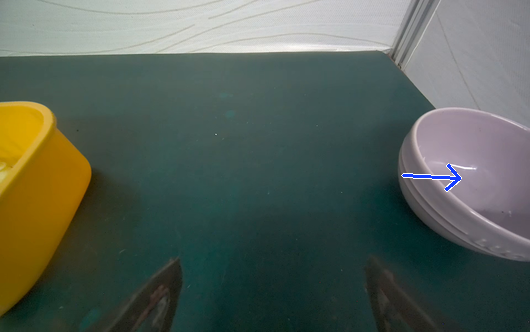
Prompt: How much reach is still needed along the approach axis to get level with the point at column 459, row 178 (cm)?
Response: Approximately 9 cm.

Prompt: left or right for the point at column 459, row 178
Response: From what I can see, right.

